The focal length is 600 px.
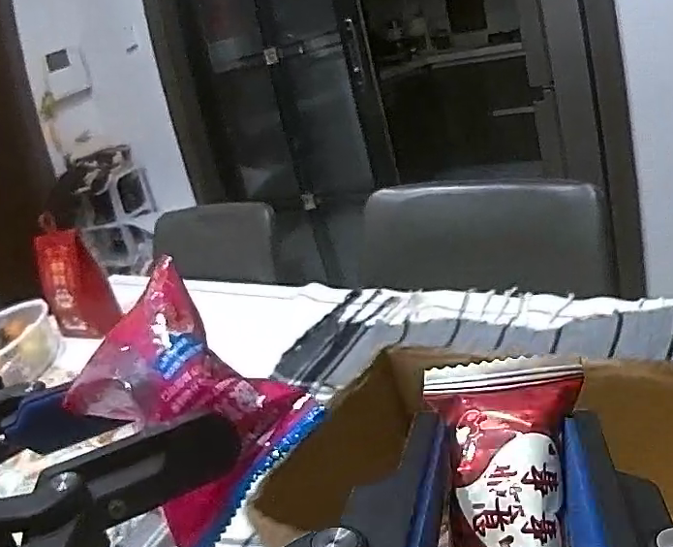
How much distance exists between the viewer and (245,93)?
2003 mm

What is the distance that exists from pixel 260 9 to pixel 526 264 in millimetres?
1464

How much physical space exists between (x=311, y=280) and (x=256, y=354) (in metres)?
1.49

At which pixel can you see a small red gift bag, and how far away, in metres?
(68, 279), 0.953 metres

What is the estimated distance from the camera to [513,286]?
2.344ft

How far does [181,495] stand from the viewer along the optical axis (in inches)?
5.24

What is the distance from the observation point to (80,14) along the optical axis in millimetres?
2182

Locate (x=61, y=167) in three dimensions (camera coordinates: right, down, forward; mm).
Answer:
(-1197, -427, 2331)

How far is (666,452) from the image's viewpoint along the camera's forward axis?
0.28 meters

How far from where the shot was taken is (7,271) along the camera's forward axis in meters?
2.26

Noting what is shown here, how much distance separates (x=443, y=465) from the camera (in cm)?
10.5

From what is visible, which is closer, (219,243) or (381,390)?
(381,390)

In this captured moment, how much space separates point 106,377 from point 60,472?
43 millimetres

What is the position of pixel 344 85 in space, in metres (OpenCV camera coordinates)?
(0.006, -0.561, 1.754)

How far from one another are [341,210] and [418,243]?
1206mm

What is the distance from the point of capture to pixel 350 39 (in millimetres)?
1635

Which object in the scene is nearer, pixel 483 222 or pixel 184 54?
pixel 483 222

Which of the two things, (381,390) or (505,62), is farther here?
(505,62)

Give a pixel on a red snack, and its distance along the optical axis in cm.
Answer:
[504,502], 10.2 cm

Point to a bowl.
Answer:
(0,342)
